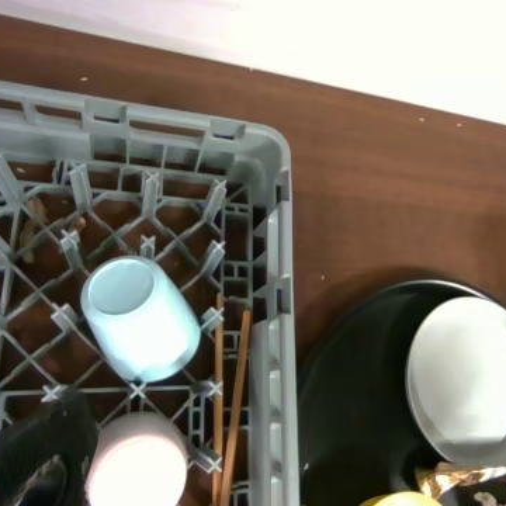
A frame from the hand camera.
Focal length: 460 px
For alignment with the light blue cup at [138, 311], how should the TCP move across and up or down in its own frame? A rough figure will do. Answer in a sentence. Shift 12 cm to the left and 9 cm down.
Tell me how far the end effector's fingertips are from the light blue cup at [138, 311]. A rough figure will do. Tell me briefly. 24 cm in a straight line.
